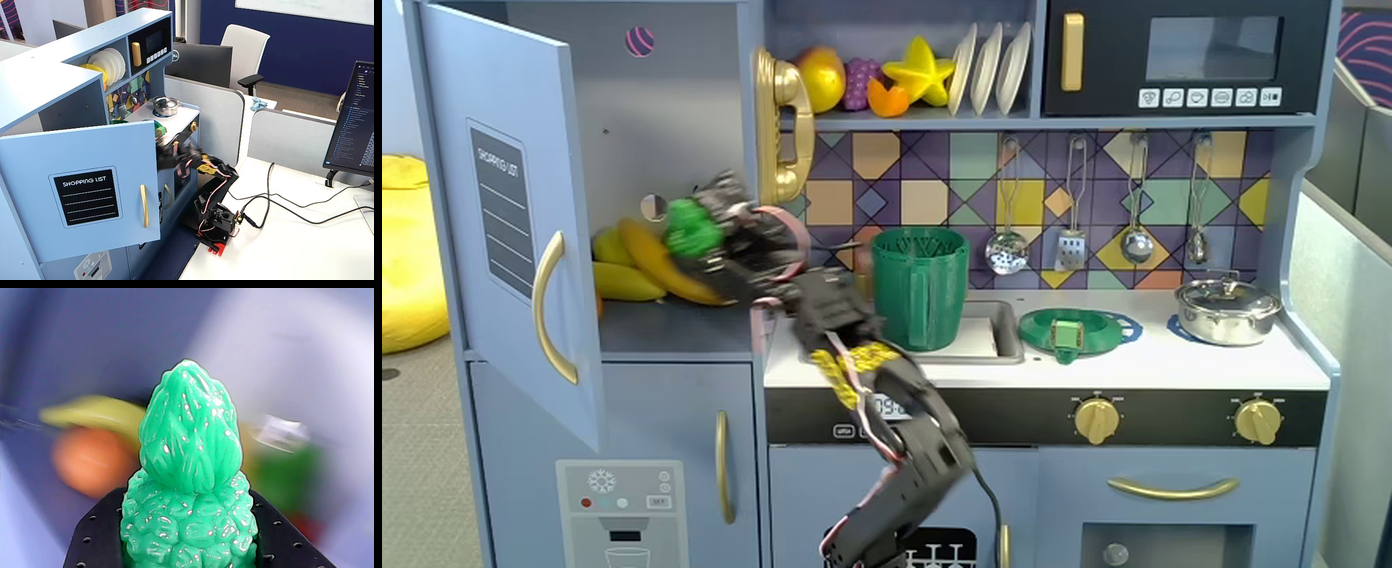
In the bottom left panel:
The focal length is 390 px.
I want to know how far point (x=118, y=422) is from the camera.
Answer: 38.7 centimetres
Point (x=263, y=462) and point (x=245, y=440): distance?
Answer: 3.4 centimetres
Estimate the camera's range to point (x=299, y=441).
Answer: 40.5 centimetres
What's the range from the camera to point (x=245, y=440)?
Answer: 41.9 centimetres
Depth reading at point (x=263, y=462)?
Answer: 39.9 centimetres
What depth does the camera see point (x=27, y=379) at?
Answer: 36.3 centimetres
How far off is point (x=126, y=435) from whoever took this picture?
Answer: 38.3 centimetres
